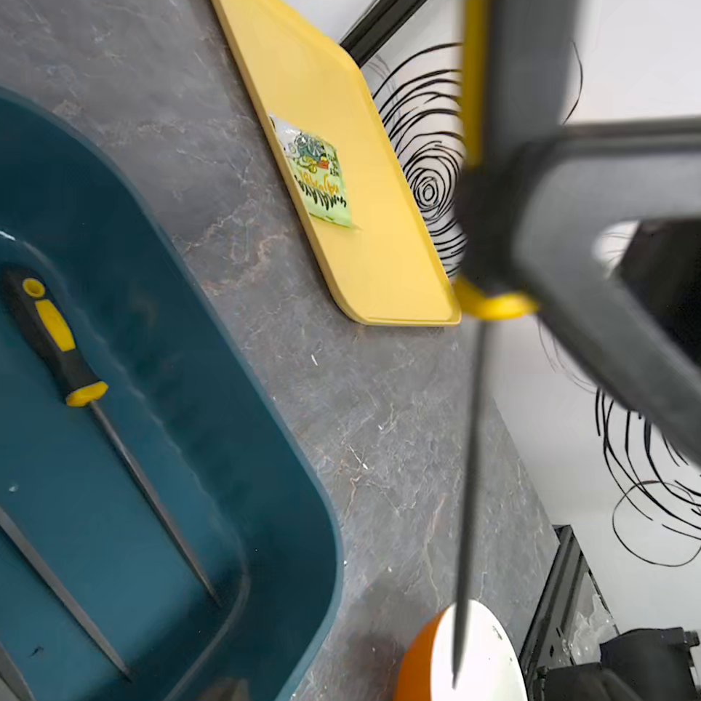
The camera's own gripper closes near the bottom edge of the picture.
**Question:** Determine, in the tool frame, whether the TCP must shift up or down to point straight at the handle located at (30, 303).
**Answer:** Shift up.

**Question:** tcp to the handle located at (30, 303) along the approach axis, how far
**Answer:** I'd say 5.9in.

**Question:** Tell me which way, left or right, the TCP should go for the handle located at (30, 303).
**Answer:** It's left for the handle located at (30, 303).

